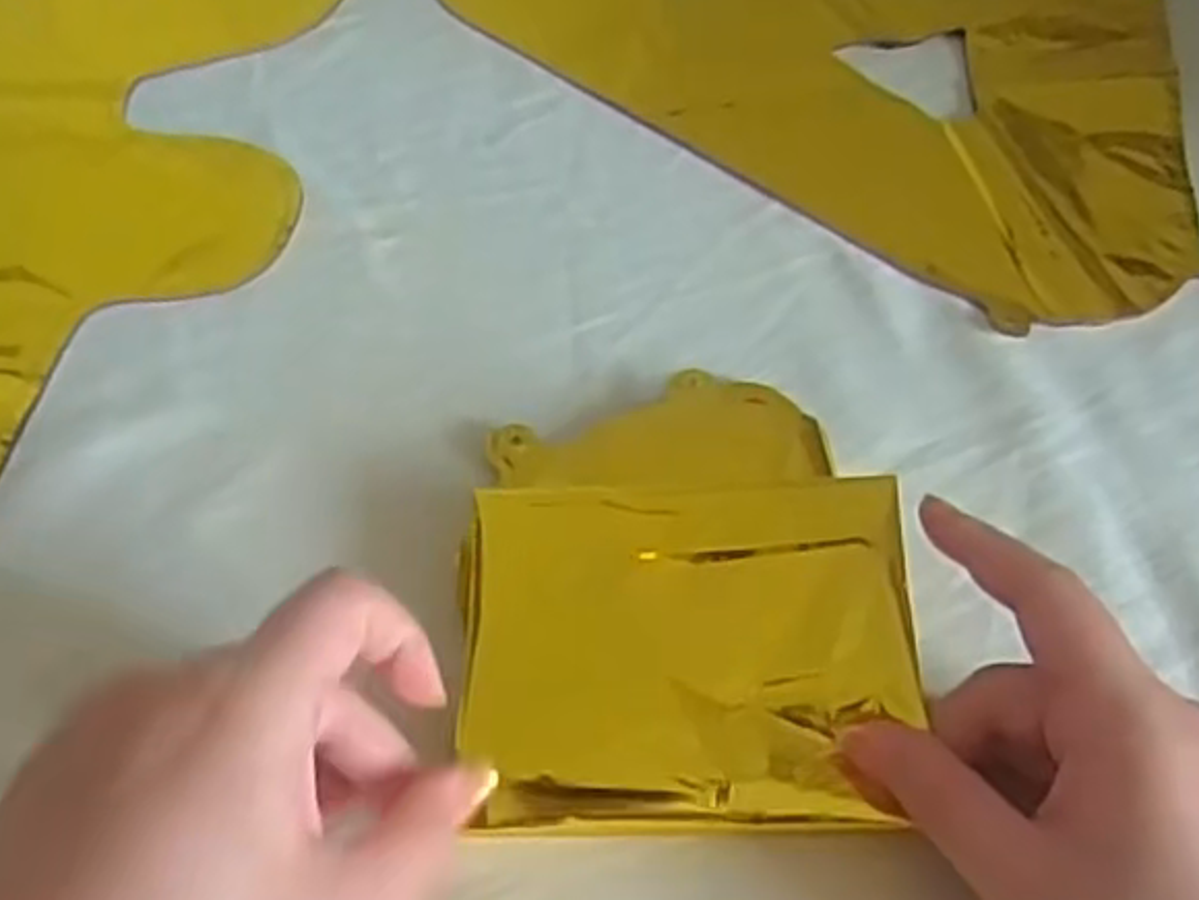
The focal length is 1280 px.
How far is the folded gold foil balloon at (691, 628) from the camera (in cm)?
38.3
